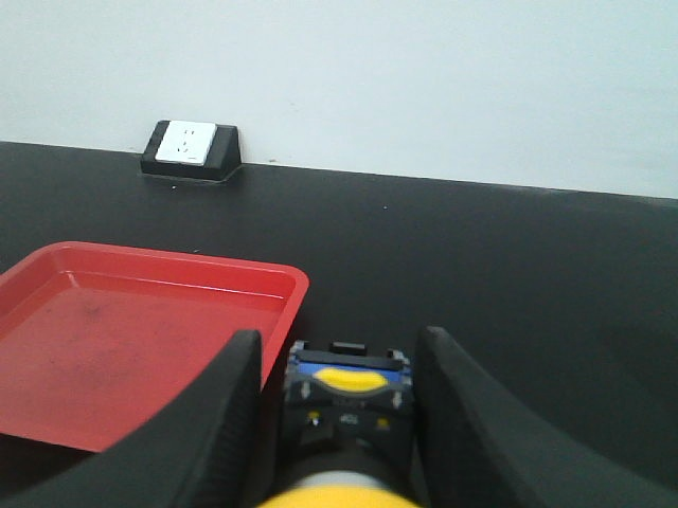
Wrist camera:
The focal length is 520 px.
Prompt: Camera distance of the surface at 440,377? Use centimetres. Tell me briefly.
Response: Close to 10.0 cm.

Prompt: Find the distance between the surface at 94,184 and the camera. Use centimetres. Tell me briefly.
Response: 86.0 cm or so.

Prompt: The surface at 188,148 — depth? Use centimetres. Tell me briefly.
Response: Close to 88.5 cm.

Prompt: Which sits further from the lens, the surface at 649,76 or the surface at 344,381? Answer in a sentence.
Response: That's the surface at 649,76.

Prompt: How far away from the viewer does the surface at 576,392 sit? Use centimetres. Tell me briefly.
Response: Depth: 46.7 cm.

